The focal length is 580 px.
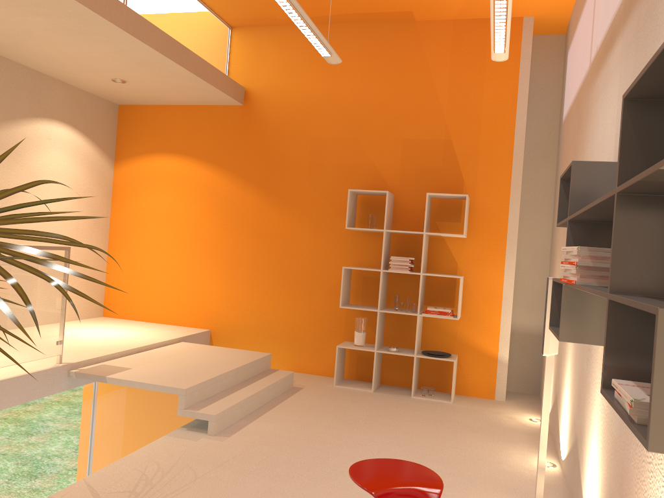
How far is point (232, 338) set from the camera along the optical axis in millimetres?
6552

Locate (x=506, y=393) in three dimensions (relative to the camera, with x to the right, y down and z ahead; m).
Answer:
(1.84, 1.53, 6.09)

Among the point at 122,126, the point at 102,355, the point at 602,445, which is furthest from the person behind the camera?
the point at 122,126

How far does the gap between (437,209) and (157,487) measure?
387cm

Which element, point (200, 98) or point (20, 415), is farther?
point (200, 98)

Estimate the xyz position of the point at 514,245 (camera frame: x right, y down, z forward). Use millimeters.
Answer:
(1821, -36, 5738)

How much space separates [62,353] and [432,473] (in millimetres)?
3178

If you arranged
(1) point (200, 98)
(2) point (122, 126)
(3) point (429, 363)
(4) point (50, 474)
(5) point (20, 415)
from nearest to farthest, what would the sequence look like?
(5) point (20, 415) → (4) point (50, 474) → (3) point (429, 363) → (1) point (200, 98) → (2) point (122, 126)

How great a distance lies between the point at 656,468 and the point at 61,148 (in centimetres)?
612

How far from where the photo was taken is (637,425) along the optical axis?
1.17 metres

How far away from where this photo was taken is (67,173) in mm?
6278

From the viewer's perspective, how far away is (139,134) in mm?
6943

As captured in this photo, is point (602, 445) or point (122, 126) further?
point (122, 126)

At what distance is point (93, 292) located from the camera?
22.4 ft

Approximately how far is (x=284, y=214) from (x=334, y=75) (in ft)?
5.29

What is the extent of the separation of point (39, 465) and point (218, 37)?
15.1ft

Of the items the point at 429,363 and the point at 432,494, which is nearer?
the point at 432,494

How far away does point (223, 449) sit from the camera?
12.5 ft

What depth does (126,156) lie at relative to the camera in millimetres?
6985

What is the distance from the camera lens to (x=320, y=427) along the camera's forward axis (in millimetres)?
4445

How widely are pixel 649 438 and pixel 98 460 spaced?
4.87 meters

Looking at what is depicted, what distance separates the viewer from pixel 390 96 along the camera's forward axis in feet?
20.1

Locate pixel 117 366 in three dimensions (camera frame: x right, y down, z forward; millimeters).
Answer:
(-1755, 956, 4694)
